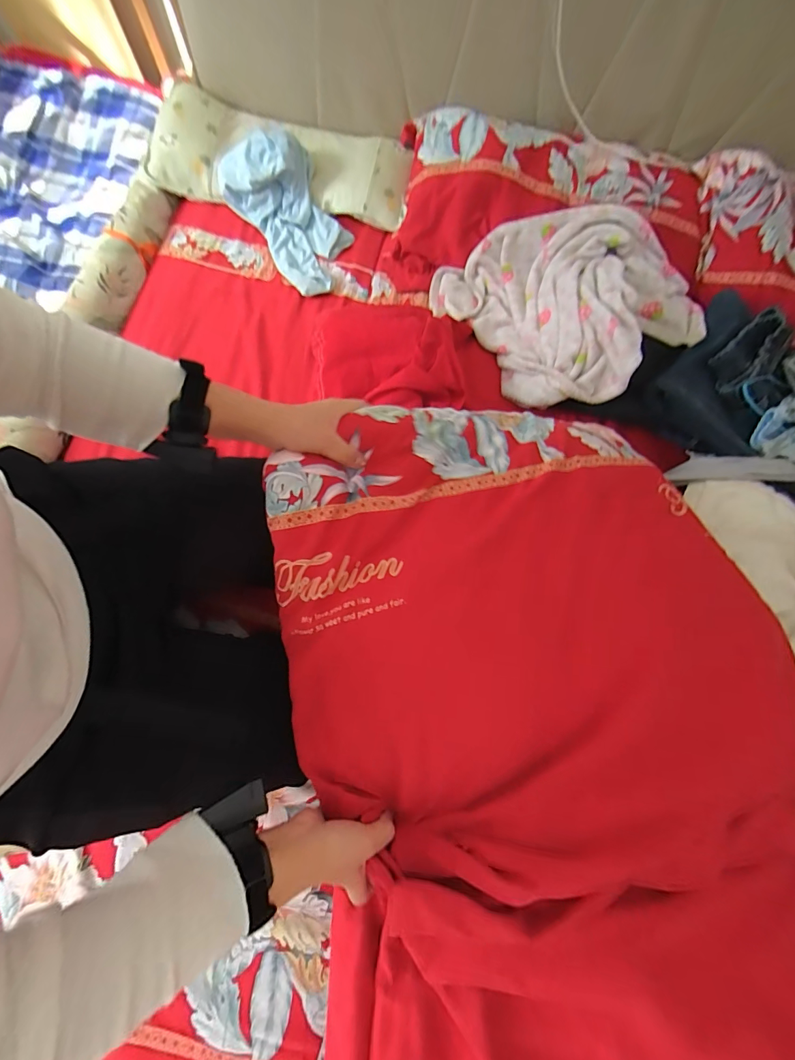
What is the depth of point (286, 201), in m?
0.751
